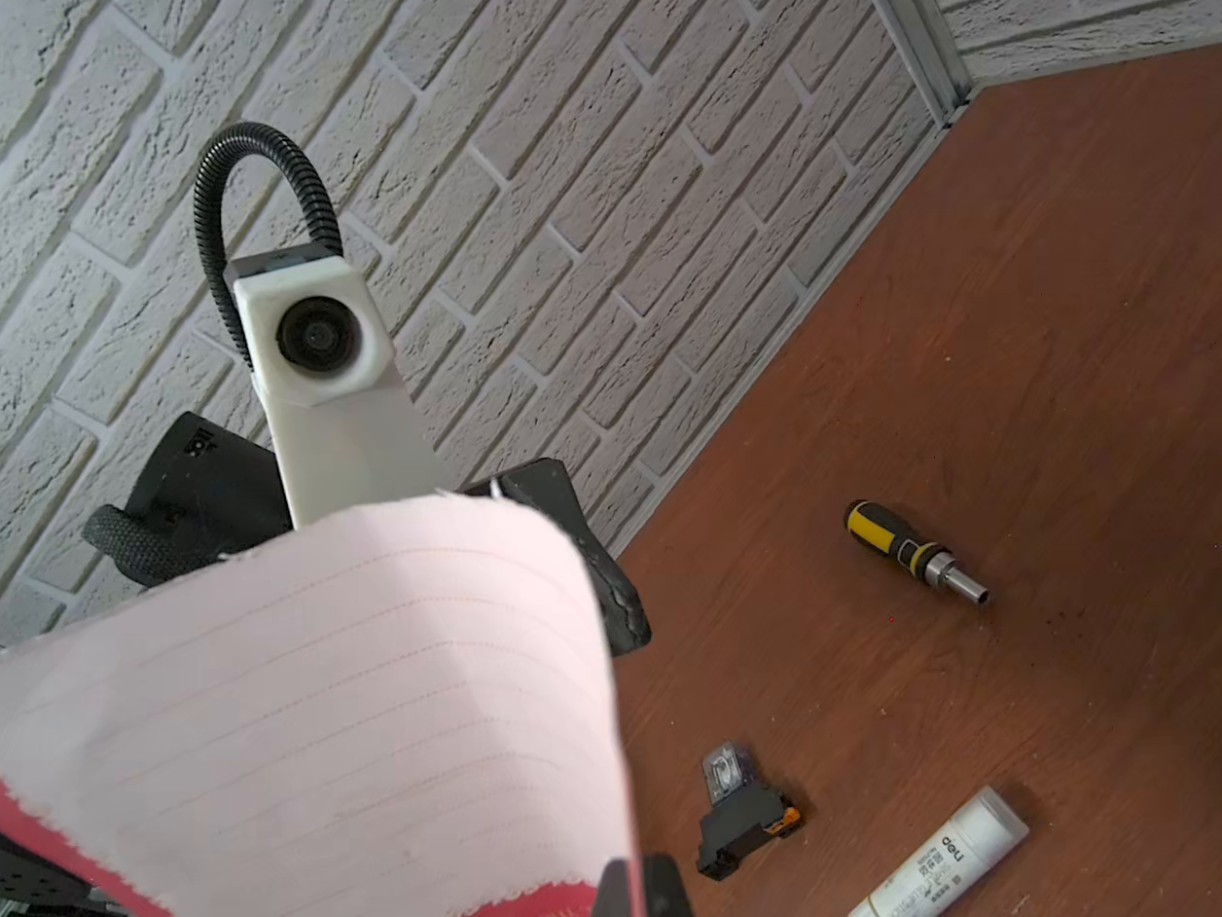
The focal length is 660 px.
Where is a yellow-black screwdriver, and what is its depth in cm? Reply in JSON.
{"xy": [874, 524], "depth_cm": 45.4}
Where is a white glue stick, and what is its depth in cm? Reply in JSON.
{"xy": [984, 832], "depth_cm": 31.5}
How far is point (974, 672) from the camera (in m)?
0.38
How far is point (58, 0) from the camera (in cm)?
46.3
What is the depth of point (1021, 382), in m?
0.46
